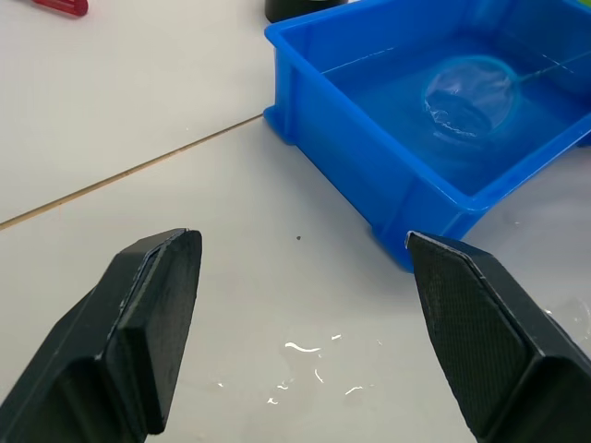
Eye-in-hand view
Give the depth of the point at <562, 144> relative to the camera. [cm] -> 20.1 cm
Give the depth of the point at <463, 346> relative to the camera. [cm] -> 7.0 cm
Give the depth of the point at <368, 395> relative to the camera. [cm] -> 17.2 cm
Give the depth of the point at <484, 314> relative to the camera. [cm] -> 6.4 cm
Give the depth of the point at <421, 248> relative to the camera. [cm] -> 9.1 cm
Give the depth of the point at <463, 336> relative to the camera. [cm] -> 7.0 cm
